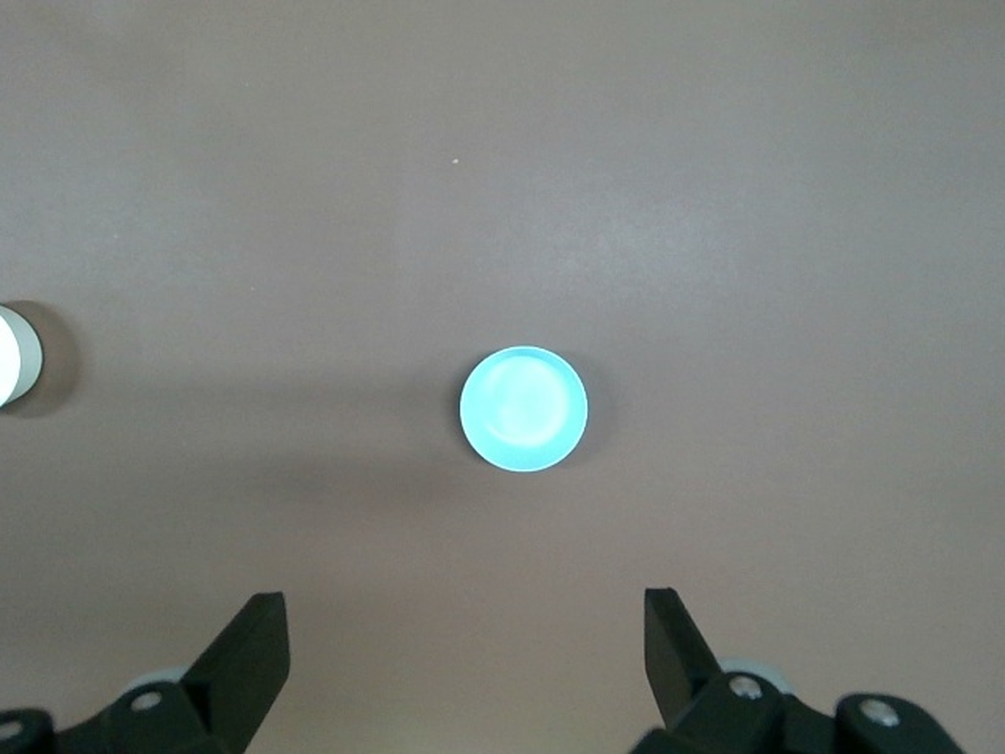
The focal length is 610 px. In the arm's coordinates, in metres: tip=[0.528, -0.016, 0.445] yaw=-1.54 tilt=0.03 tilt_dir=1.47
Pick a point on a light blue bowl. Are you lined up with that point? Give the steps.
Light blue bowl: at (522, 396)
Where the gripper would land: (505, 389)
Offset right in the picture ≈ 0.017 m
Offset up in the picture ≈ -0.008 m
Picture right, in the arm's axes = (cos(yaw), sin(yaw)) = (cos(-1.54), sin(-1.54)) = (0.031, -1.000)
Picture up, in the arm's axes = (-sin(yaw), cos(yaw)) = (1.000, 0.031)
Move = offset right × picture right + offset up × picture up = 0.017 × (0.031, -1.000) + (-0.008) × (1.000, 0.031) = (-0.007, -0.017) m
Goal = tip + move = (0.528, -0.016) + (-0.007, -0.017) = (0.521, -0.033) m
Length of the move = √((-0.007)² + (-0.017)²) = 0.018 m
Lined up (within 0.02 m)? 0.018 < 0.02, so yes
